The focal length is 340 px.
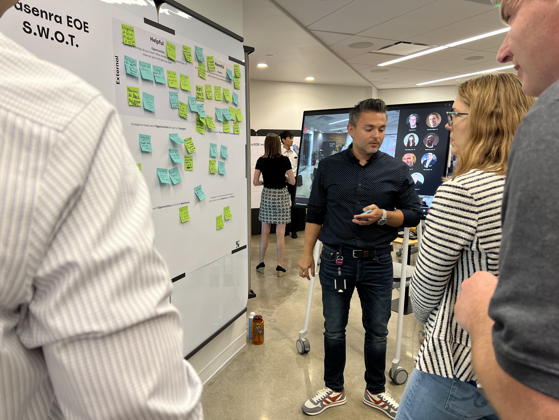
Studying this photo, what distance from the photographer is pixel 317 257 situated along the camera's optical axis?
2.51m

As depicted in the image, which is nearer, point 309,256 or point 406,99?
point 309,256

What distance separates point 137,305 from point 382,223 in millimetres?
1630

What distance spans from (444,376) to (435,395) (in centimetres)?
7

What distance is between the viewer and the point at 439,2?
3.92m

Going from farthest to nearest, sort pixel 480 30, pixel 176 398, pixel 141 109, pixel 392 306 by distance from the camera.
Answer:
pixel 480 30, pixel 392 306, pixel 141 109, pixel 176 398

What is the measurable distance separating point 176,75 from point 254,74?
19.2ft

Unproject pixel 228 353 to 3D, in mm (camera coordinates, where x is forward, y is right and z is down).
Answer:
(2598, -382, 1081)

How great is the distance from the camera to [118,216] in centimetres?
42

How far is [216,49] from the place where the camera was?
2.17 m

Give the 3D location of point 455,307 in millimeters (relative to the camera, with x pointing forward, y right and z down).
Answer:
(679, 347, 192)

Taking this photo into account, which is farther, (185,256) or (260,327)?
(260,327)

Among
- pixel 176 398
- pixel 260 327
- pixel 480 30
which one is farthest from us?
pixel 480 30

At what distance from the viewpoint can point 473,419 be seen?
3.28 feet

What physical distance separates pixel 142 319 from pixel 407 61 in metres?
7.41

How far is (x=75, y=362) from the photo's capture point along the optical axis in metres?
0.40

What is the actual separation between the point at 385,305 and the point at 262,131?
5918 millimetres

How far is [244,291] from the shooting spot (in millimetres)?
2668

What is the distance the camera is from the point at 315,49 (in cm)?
564

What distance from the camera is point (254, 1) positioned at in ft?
12.5

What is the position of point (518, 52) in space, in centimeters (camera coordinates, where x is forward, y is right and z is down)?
(54, 38, -25)

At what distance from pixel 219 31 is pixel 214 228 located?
4.10 ft

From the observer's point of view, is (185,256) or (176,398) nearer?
(176,398)
